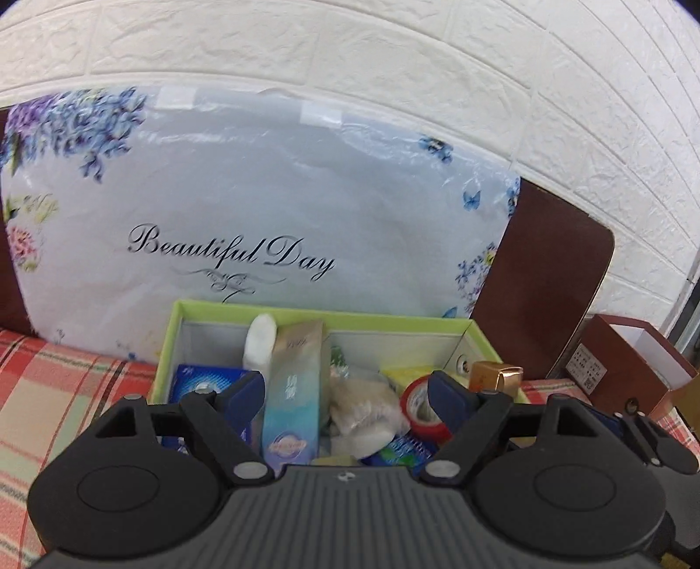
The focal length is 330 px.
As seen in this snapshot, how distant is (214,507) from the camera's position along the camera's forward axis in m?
0.045

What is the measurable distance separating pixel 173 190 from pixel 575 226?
39.1 centimetres

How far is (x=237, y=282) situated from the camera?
0.259 metres

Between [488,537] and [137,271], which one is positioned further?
[137,271]

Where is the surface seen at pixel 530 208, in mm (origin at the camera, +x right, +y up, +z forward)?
(178, 85, 269)

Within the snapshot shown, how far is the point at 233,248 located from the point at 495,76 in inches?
10.69

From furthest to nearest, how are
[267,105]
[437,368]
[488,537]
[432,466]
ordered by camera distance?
[437,368], [267,105], [432,466], [488,537]

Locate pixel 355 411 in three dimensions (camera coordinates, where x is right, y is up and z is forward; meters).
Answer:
(0.006, -0.074, 0.200)

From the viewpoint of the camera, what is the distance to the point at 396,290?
288 mm

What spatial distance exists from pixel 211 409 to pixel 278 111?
195 mm

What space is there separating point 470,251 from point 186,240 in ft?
0.801

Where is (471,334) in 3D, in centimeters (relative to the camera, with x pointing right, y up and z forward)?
(12.8, -3.8, 31.0)

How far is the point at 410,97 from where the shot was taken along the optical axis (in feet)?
0.733

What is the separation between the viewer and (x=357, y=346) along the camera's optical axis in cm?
29.3

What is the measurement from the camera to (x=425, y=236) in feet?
0.869

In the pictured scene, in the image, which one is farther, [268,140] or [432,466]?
[268,140]

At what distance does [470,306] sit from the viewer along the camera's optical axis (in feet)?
1.034

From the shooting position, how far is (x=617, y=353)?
0.340 meters

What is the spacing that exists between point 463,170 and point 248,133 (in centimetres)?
16.9

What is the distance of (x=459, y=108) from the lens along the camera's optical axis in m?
0.232

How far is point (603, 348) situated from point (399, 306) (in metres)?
0.347

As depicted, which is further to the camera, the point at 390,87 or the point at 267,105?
the point at 390,87

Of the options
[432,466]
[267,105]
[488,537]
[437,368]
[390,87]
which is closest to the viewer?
[488,537]
